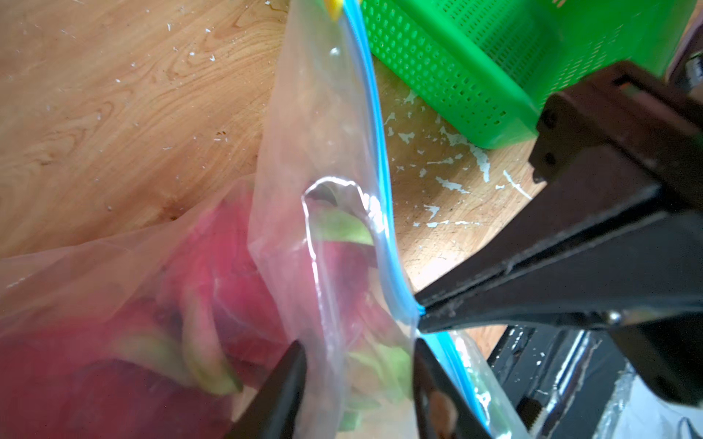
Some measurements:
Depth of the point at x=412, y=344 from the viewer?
3.8 inches

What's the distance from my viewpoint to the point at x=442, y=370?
3.0 inches

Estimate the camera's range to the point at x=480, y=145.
9.6 inches

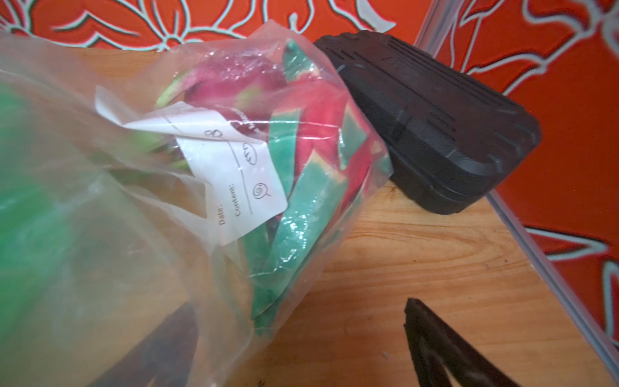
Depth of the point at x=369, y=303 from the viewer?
6.4 inches

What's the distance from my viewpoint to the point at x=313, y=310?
6.1 inches

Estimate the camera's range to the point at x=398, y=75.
9.2 inches

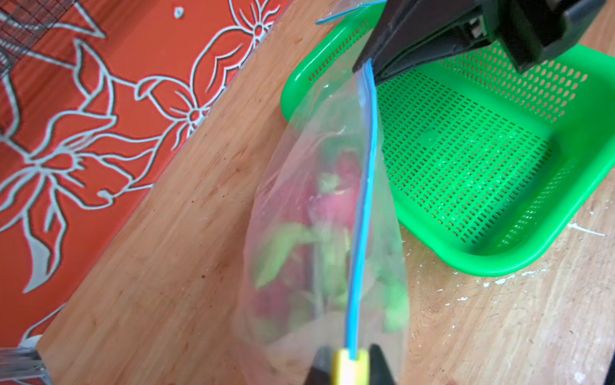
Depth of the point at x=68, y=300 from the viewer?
22.4 inches

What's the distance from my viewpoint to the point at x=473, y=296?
12.2 inches

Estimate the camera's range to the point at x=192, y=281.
18.9 inches

